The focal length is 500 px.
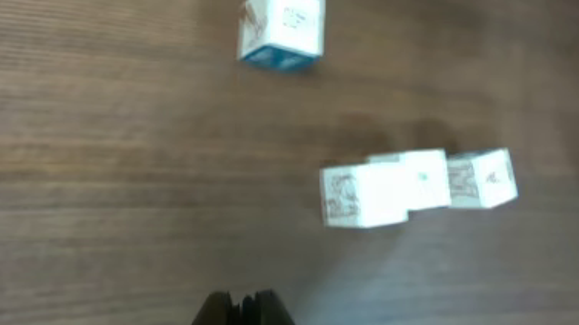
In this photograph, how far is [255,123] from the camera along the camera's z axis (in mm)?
249

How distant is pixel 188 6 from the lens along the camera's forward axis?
23.4cm

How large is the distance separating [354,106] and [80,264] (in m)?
0.166

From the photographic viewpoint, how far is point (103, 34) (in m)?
0.210

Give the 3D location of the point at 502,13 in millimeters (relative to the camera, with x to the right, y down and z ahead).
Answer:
(154, -109, 371)

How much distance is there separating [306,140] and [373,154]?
4.7 centimetres

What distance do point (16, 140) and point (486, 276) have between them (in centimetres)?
28.7

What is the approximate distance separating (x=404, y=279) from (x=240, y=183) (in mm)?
119

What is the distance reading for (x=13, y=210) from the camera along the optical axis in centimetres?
18.6

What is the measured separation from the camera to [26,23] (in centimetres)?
19.4

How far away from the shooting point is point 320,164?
0.883 ft

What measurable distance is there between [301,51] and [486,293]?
20.6 cm

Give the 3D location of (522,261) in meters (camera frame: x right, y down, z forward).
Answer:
(0.158, 0.067, 0.356)

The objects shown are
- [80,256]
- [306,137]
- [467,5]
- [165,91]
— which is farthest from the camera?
[467,5]

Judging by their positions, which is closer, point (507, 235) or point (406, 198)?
point (406, 198)

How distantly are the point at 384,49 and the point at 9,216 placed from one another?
0.725 feet

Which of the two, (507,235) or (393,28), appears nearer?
(393,28)

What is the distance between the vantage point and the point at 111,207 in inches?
8.16

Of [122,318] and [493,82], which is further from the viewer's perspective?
[493,82]

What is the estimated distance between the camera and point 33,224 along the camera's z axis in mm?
190

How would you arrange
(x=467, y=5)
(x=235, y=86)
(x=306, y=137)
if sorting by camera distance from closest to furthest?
(x=235, y=86) < (x=306, y=137) < (x=467, y=5)

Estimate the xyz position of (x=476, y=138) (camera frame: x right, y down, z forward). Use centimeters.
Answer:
(12.3, -1.6, 34.1)

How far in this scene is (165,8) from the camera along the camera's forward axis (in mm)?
227
